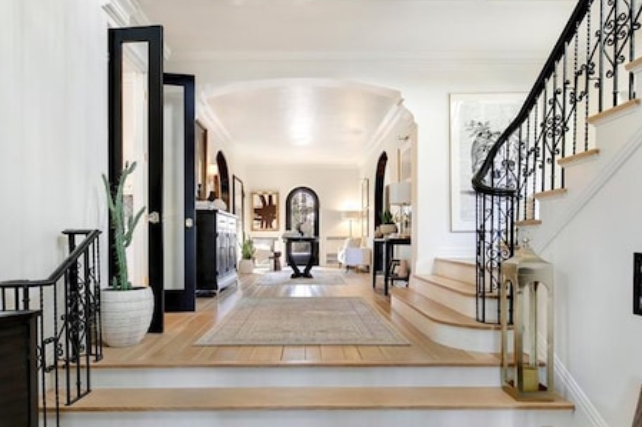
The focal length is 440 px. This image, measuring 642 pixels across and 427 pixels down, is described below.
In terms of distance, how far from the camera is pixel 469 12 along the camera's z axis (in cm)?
426

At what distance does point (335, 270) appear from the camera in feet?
33.6

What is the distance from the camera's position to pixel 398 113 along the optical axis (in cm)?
674

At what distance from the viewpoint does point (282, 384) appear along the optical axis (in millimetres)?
2529

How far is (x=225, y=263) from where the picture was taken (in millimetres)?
6238

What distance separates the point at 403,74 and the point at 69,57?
3602 mm

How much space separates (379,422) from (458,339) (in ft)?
3.17

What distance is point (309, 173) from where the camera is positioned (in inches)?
499

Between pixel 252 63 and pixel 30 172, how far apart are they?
321 centimetres

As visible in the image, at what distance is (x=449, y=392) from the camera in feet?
8.16

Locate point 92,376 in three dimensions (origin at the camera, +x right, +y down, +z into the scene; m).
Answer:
(-1.37, 0.98, 2.51)

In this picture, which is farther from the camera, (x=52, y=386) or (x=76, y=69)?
(x=76, y=69)

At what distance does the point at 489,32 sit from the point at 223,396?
433 centimetres

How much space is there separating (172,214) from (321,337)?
2376 mm

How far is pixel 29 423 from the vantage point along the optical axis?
164 cm

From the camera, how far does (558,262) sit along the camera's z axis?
8.52ft

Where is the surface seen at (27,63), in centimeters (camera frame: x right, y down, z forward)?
(-165, -84, 245)

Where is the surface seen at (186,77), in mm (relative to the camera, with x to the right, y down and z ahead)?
(-1391, -1388, 4527)

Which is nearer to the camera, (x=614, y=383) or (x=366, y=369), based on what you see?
(x=614, y=383)

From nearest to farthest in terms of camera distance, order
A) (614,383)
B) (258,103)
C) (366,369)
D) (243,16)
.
1. (614,383)
2. (366,369)
3. (243,16)
4. (258,103)

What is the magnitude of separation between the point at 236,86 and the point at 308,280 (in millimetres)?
3878

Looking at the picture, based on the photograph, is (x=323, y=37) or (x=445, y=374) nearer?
(x=445, y=374)

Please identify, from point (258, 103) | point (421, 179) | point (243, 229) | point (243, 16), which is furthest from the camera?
point (243, 229)
